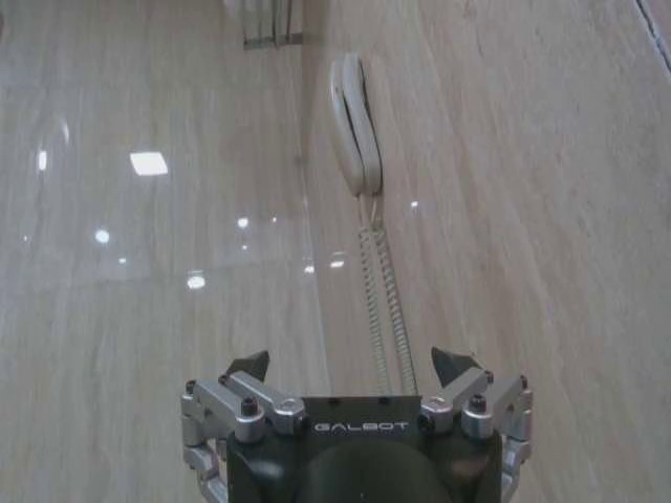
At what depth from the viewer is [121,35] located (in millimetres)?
1179

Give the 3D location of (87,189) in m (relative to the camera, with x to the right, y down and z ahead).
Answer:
(-0.763, -0.155, 1.032)

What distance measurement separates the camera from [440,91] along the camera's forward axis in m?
0.36

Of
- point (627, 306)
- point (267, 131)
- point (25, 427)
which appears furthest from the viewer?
point (267, 131)

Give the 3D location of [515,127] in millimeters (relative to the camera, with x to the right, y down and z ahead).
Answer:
(138, -76, 263)

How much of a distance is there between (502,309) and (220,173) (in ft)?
3.39

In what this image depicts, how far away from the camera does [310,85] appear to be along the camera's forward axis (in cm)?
105.3

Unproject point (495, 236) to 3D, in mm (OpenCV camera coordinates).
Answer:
(137, -13, 294)

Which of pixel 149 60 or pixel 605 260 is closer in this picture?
pixel 605 260

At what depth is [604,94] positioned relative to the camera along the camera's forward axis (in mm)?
196

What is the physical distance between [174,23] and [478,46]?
4.198ft

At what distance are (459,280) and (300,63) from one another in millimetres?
1024

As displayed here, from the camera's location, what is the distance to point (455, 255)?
0.35m

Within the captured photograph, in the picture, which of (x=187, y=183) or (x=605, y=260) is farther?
(x=187, y=183)

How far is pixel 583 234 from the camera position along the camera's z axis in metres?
0.21

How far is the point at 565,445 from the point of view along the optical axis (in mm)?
242

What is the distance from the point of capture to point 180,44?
1216 mm

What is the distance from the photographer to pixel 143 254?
3.342 ft

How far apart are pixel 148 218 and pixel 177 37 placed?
53.2 centimetres

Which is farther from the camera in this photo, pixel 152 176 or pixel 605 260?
pixel 152 176

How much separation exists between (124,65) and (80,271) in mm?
551

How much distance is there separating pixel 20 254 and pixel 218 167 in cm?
57.8

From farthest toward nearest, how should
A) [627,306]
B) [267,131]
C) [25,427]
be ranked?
[267,131] → [25,427] → [627,306]
